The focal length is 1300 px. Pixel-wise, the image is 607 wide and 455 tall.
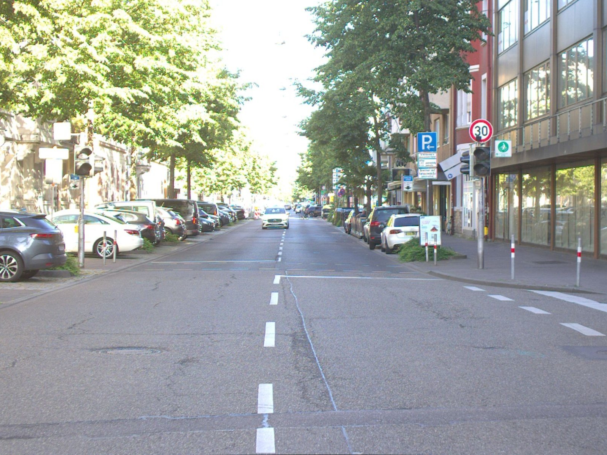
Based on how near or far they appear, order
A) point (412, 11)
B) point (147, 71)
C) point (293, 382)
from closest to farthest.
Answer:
point (293, 382), point (412, 11), point (147, 71)

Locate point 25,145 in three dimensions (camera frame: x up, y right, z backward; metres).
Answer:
(3.25, -11.15, -52.16)

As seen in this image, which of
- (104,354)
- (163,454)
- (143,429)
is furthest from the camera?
(104,354)

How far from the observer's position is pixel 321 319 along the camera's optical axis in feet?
56.1

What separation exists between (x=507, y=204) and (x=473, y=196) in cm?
896

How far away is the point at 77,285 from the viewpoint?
79.4 feet

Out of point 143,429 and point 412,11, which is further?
point 412,11

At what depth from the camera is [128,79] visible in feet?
145

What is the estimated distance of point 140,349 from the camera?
44.9 ft

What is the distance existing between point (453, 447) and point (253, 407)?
198 cm

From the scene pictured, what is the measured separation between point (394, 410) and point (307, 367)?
7.95 feet

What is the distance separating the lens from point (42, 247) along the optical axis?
25915 mm

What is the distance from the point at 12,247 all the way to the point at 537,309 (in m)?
11.7

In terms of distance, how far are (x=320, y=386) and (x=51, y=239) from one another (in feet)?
52.3

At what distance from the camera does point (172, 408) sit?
378 inches

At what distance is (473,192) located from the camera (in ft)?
205

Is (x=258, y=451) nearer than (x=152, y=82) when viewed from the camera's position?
Yes

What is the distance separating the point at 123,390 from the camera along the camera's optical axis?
415 inches

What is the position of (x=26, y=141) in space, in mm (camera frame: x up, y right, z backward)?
(3401, -11094, -52059)

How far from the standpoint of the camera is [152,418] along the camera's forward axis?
9.27 m

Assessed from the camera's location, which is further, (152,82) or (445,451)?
(152,82)

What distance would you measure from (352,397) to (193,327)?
583 cm

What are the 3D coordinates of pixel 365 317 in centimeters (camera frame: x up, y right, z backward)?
(-120, 83, -1739)
